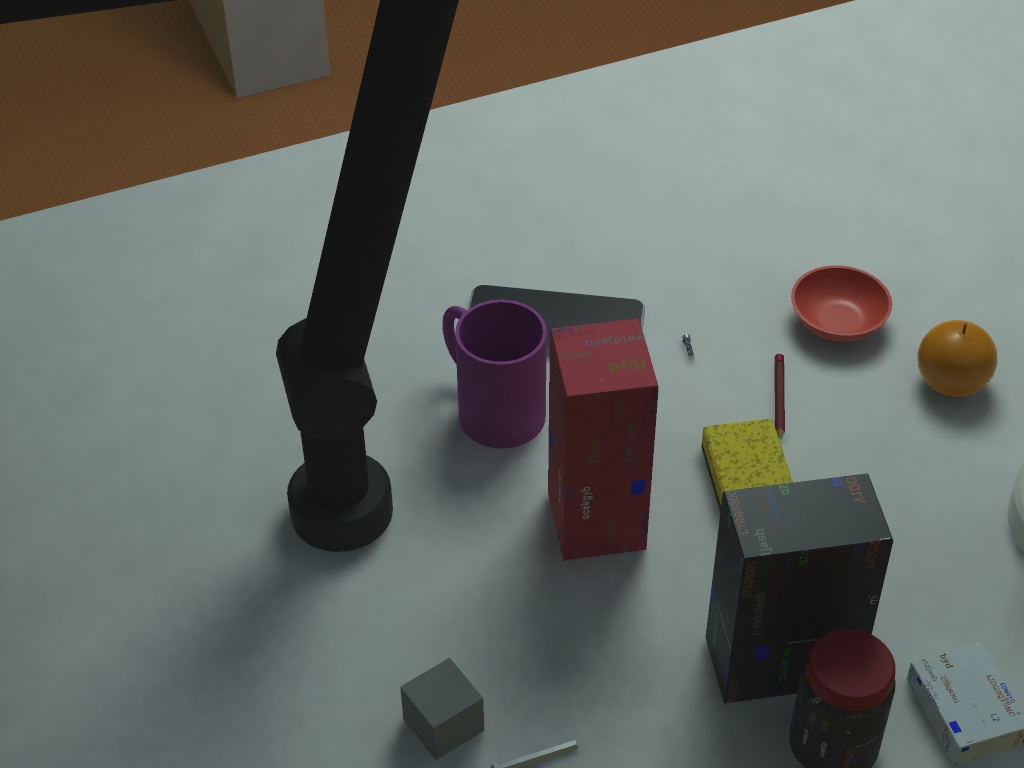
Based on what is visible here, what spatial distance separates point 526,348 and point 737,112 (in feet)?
1.427

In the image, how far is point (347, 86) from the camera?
3060 millimetres

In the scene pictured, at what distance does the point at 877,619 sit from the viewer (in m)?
1.391

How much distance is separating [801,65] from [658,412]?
50.6 centimetres

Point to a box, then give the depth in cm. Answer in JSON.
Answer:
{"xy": [791, 578], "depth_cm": 123.8}

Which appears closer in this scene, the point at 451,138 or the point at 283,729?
the point at 283,729

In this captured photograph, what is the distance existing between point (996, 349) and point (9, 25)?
2.176 metres

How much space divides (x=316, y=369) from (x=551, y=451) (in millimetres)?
212

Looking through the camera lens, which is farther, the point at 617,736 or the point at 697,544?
the point at 697,544

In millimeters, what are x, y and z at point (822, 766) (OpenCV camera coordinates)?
(217, 268, 1281)

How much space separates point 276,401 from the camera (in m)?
1.549

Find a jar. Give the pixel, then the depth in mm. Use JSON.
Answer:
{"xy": [843, 701], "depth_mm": 1223}

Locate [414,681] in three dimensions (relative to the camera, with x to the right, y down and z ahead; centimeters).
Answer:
(-6.9, 21.2, 130.5)

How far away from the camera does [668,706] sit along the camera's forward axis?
4.393 feet

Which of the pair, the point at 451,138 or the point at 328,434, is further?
the point at 451,138

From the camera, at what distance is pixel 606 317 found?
63.15 inches

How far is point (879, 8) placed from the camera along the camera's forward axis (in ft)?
6.328

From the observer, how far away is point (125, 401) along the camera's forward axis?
155.1 centimetres

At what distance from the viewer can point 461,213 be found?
67.38 inches
